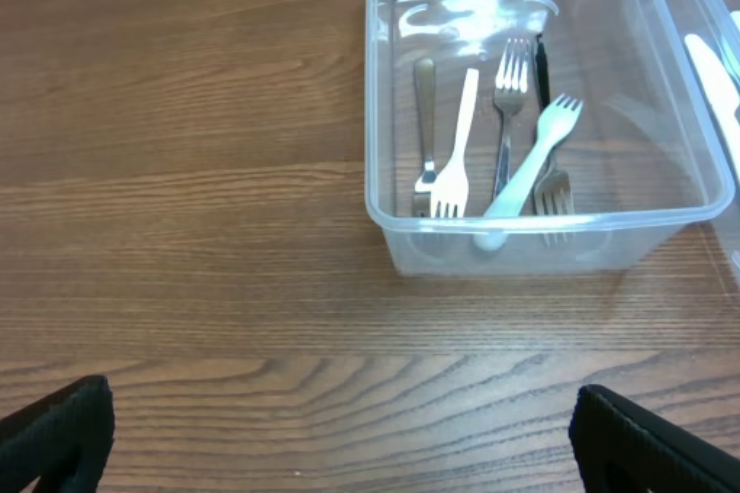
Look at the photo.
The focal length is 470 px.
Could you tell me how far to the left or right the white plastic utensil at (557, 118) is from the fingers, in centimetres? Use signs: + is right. 16.4
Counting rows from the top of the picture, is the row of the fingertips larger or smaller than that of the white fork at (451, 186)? larger
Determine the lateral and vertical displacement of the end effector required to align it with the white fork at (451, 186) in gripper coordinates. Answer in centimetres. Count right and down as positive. 8.1, 5.3
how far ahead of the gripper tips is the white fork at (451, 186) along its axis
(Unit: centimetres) 26.8
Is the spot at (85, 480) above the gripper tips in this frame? no
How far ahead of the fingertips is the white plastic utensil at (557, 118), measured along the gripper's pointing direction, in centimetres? 29.6
